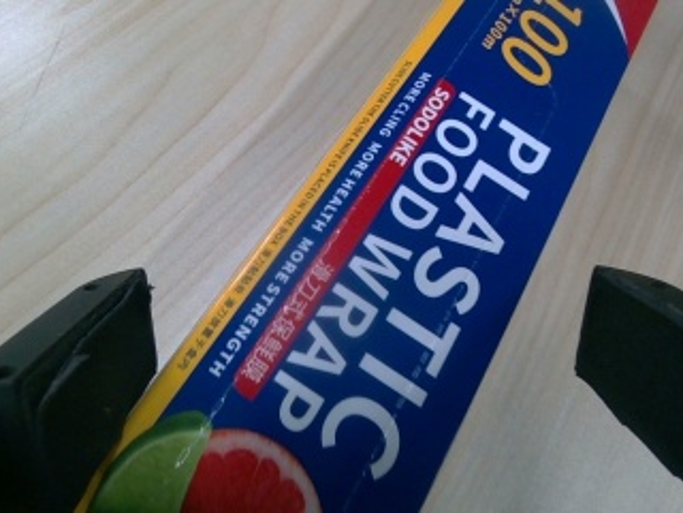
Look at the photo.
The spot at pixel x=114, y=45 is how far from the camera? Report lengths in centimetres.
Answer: 16.1 cm
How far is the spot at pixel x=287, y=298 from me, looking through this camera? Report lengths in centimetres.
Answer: 8.6 cm
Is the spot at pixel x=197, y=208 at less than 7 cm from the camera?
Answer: No
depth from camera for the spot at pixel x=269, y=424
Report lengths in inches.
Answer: 3.1 in
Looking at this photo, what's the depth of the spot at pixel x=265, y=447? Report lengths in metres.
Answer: 0.077 m
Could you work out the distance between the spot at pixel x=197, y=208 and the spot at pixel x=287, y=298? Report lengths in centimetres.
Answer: 7.4 cm
